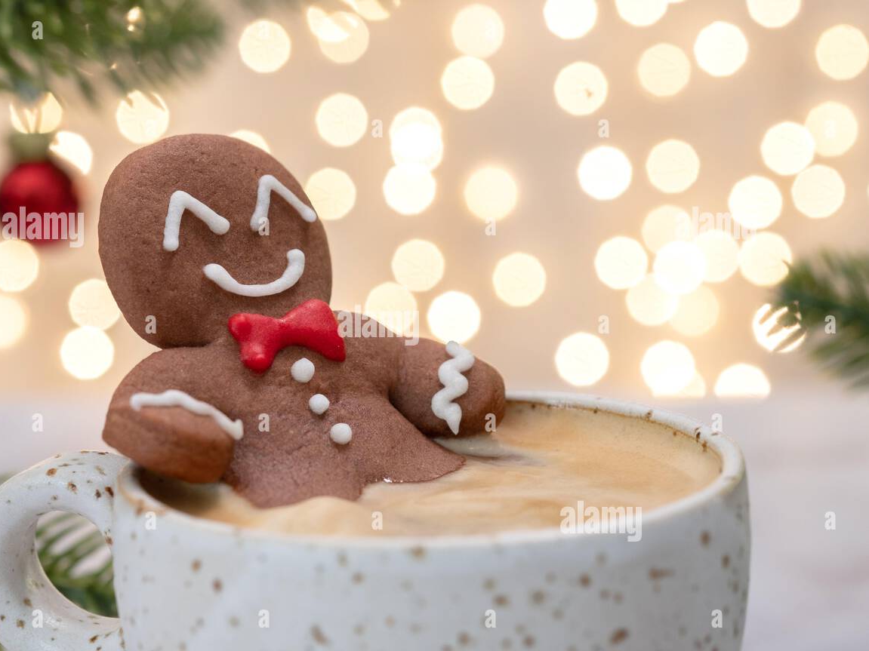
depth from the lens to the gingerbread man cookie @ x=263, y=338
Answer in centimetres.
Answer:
Approx. 24.1 cm
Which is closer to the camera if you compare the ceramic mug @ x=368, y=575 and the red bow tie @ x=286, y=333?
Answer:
The ceramic mug
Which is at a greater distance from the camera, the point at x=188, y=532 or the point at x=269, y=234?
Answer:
The point at x=269, y=234
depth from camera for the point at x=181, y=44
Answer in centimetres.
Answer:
Approx. 24.2 cm
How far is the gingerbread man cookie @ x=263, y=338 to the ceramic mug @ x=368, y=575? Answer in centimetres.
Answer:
Approx. 6.2 cm
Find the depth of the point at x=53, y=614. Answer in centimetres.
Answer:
Approx. 23.6 cm
